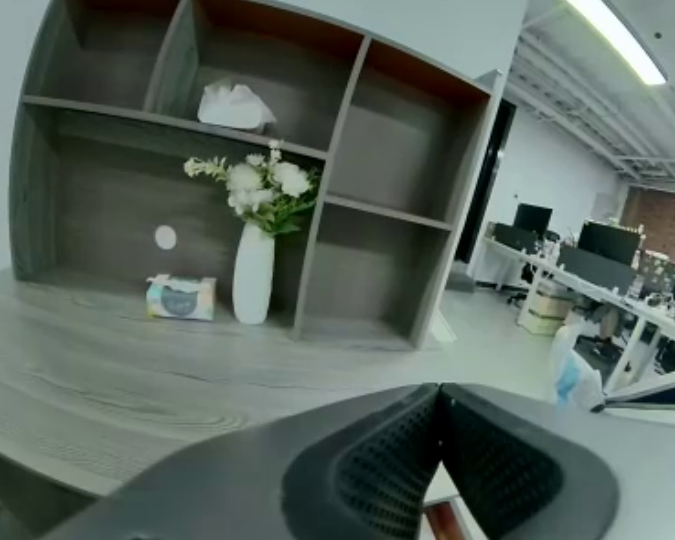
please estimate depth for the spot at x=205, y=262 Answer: roughly 59.5 cm
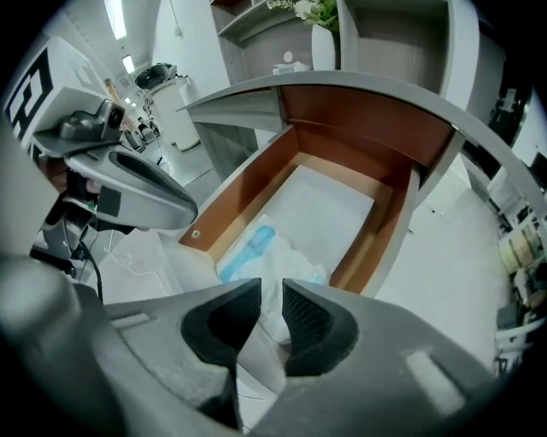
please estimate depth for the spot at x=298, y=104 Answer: roughly 14.0 cm
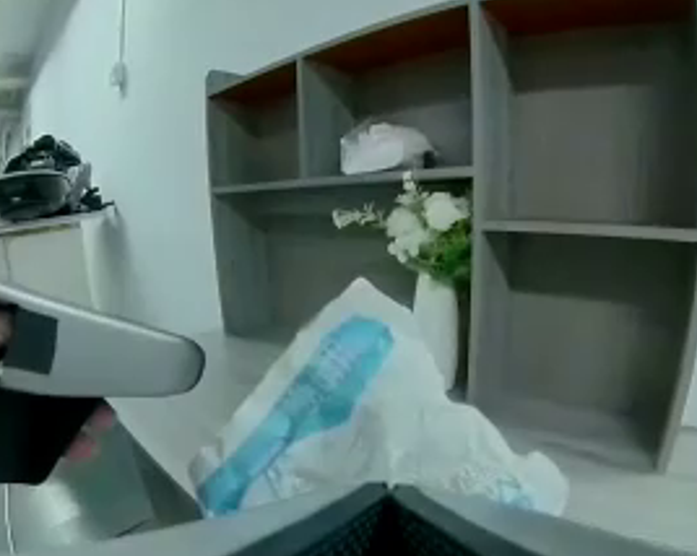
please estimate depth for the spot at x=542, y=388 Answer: roughly 53.3 cm
